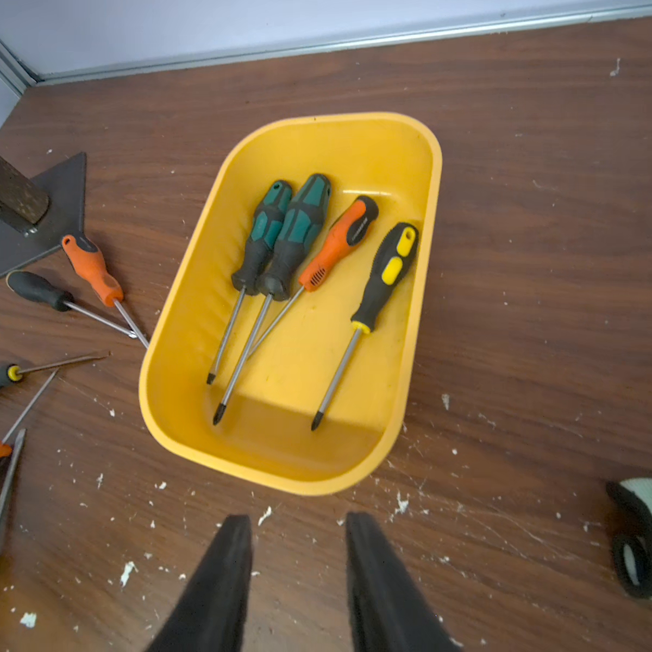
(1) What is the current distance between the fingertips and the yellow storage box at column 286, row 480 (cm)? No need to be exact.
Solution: 9 cm
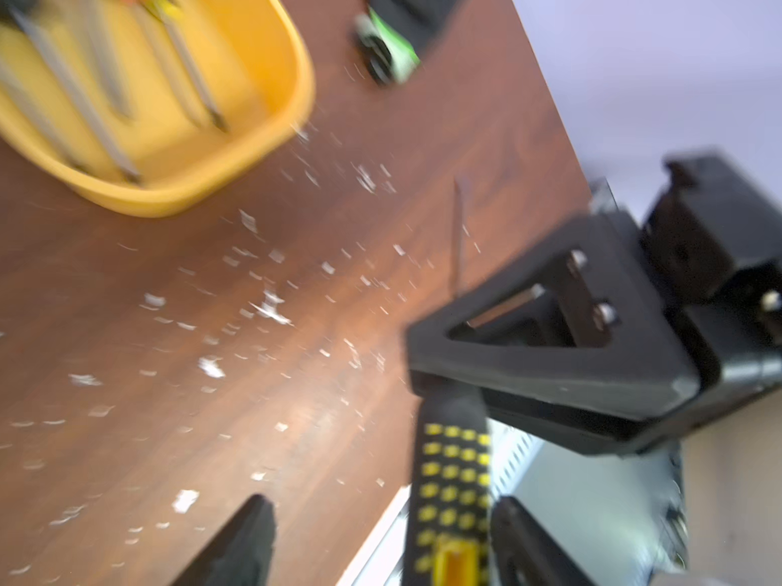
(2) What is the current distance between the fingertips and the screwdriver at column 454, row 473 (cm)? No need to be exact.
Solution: 2 cm
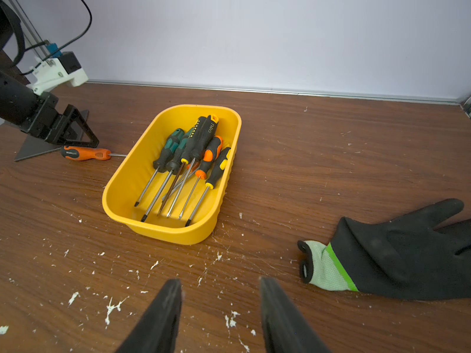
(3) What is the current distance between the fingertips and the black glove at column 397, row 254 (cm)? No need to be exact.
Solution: 25 cm
